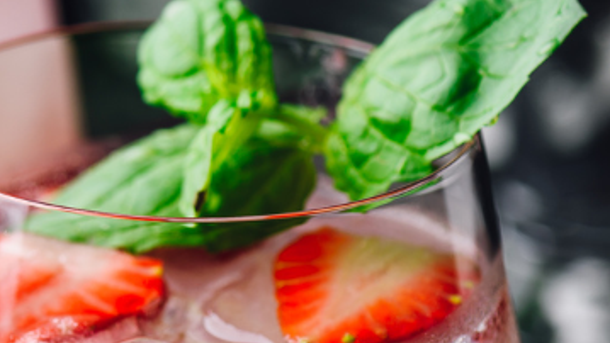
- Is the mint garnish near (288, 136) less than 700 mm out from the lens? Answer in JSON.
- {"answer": true}
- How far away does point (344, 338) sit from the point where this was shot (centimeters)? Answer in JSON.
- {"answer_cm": 32.3}
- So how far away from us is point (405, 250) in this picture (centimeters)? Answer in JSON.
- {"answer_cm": 33.2}
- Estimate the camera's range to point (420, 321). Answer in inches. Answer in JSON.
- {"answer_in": 12.9}
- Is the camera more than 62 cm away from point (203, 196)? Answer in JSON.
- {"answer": false}
